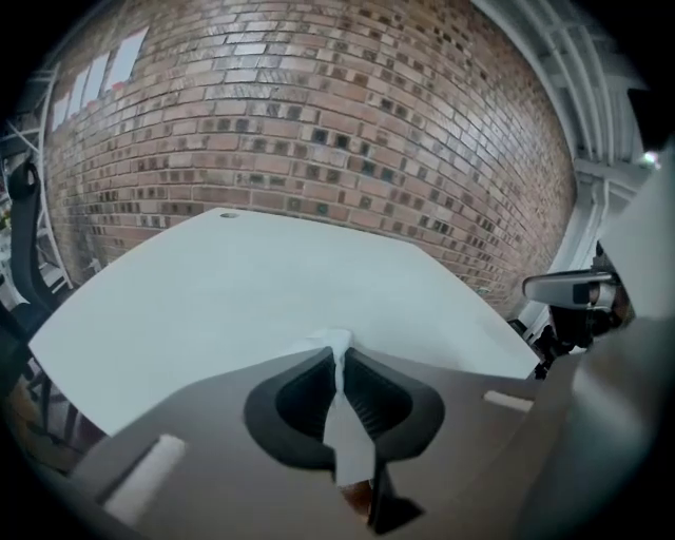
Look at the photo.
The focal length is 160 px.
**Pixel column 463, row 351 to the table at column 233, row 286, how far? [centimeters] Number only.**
32

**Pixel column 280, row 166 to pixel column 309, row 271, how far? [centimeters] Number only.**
42

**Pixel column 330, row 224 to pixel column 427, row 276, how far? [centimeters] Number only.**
38

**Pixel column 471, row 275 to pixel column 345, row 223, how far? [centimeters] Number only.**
94

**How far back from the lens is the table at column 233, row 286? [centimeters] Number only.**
18

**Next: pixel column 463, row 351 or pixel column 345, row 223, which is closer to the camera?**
pixel column 463, row 351

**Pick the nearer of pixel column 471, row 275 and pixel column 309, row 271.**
pixel column 309, row 271

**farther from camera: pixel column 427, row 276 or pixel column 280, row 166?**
pixel column 280, row 166

